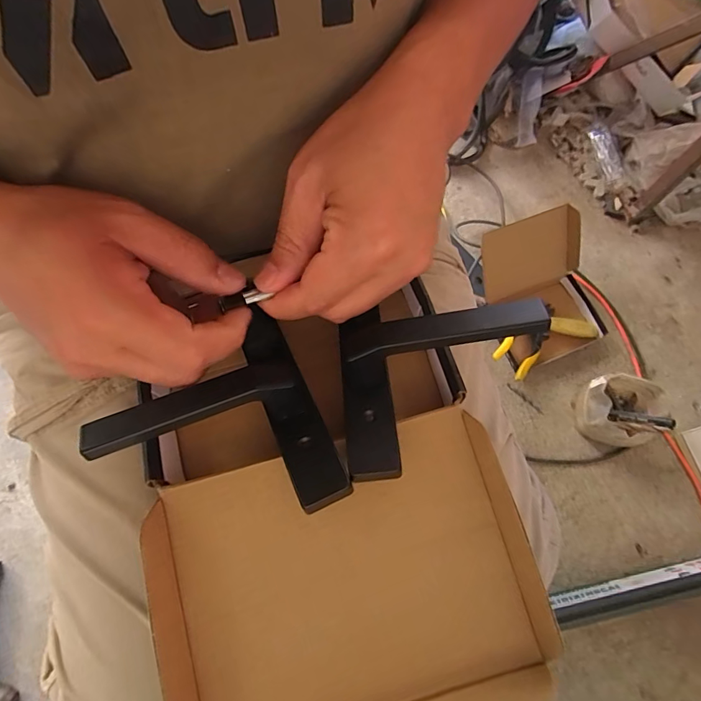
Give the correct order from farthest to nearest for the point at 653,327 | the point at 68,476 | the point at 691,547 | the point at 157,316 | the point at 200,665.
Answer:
the point at 653,327 > the point at 691,547 > the point at 68,476 > the point at 200,665 > the point at 157,316

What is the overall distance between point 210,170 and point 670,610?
3.071 feet

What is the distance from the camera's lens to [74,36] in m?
0.192

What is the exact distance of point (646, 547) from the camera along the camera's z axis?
2.459 feet

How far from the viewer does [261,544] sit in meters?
0.244

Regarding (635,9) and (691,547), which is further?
(635,9)

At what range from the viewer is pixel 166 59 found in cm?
21.4

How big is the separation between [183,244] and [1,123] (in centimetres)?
10.3

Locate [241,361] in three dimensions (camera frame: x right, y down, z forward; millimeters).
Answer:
(-75, 8, 293)

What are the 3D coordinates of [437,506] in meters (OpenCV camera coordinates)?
(0.051, 0.091, 0.249)

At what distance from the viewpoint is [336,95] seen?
0.804 feet

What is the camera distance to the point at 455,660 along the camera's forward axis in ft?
0.761

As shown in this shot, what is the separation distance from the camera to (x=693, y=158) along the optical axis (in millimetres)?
785

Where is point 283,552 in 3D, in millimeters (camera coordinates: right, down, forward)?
(-39, 115, 243)

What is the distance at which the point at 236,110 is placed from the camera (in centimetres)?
23.5

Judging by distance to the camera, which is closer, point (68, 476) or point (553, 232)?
point (68, 476)

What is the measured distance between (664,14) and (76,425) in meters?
1.618

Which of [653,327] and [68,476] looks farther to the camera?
[653,327]

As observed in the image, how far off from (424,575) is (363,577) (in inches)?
1.38

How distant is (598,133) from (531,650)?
1096 millimetres

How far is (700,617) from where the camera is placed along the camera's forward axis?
708 millimetres

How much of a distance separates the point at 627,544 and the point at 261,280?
832mm

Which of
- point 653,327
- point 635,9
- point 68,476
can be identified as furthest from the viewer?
point 635,9
